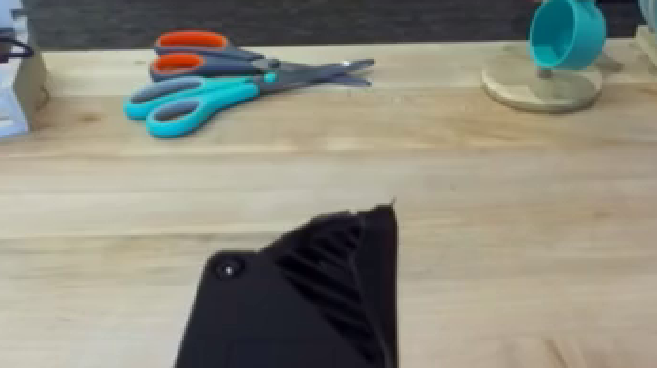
Out of point <354, 65> and point <557, 291>, the one further from the camera is point <354, 65>.
Point <71, 294> and point <228, 78> sit about 245 mm from each other.
Point <424, 126> is at a depth of 538 mm.
The depth of point <310, 36> is 2683 mm.
Point <71, 294> has a depth from the camera of 423 mm.
Along the camera's viewing axis, point <228, 78> is 601 mm out.
The depth of point <10, 219> is 486 mm.
